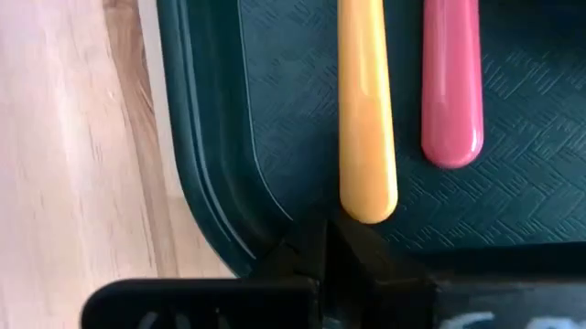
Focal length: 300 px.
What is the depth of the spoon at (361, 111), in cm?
9.6
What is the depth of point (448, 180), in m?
0.10
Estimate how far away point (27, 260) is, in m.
0.13
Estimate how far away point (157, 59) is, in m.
0.11
